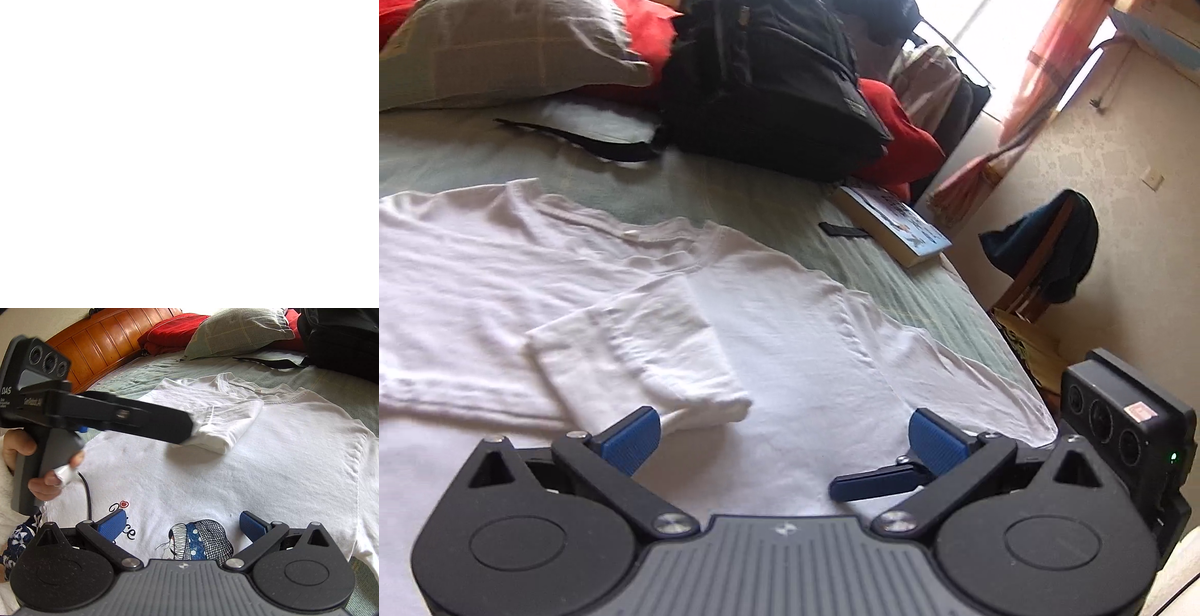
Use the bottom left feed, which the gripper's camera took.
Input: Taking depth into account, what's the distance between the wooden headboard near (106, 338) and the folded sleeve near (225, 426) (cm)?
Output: 136.3 cm
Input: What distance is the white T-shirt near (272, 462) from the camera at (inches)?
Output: 6.7 in
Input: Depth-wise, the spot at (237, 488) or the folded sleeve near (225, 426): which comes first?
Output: the spot at (237, 488)
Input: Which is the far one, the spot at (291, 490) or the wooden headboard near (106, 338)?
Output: the wooden headboard near (106, 338)
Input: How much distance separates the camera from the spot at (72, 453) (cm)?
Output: 14.4 cm
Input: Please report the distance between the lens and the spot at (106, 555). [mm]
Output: 60 mm
